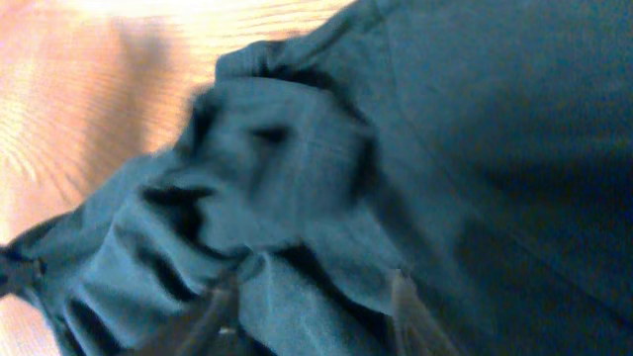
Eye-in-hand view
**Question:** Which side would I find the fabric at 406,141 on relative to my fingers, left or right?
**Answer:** right

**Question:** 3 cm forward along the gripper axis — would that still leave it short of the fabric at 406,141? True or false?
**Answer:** true

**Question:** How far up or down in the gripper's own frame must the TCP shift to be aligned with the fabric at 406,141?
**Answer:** up by 3.0 cm

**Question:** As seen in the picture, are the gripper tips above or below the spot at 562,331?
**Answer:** above

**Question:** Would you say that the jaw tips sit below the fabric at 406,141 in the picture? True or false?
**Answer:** true

